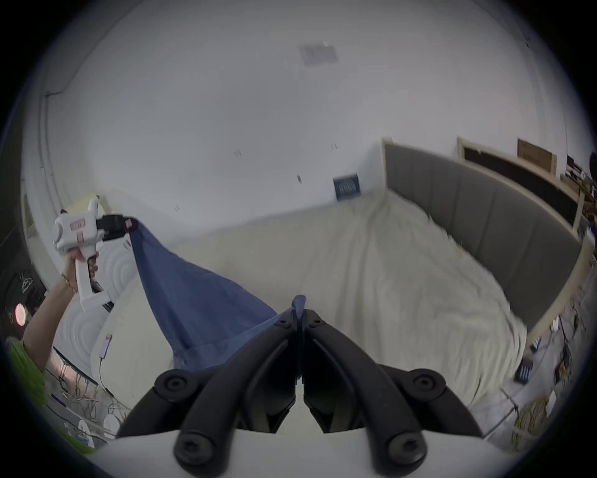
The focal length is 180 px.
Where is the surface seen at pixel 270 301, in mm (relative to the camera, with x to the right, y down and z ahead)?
(-94, 208, 567)

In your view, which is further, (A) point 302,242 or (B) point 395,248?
(A) point 302,242

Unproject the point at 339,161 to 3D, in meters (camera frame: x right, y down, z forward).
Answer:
(0.269, -0.517, 1.075)

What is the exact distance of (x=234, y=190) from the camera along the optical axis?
45.12 inches

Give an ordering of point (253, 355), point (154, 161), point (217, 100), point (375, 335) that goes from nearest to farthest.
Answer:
point (253, 355) → point (375, 335) → point (217, 100) → point (154, 161)

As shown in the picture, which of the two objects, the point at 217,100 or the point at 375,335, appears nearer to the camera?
the point at 375,335

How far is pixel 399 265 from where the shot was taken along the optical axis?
52.6cm

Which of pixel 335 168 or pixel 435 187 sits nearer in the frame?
pixel 435 187

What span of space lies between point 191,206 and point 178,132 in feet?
1.87

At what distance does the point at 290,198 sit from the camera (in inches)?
47.29

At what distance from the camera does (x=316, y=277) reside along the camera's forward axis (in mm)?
604

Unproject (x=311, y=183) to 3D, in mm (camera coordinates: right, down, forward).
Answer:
(90, -379, 1150)

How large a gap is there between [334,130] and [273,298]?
101.8 centimetres

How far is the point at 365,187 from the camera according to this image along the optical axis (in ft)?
3.85

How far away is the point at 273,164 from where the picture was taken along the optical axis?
1.07m

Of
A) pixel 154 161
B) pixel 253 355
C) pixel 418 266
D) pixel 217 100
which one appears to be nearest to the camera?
pixel 253 355

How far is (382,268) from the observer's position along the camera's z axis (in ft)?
1.78

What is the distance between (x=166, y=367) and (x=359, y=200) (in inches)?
49.19

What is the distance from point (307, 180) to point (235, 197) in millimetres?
516

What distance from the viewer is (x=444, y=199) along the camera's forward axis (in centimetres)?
52.4

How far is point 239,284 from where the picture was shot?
2.201 ft

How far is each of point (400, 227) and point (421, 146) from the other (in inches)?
34.13

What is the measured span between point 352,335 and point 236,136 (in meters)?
1.19
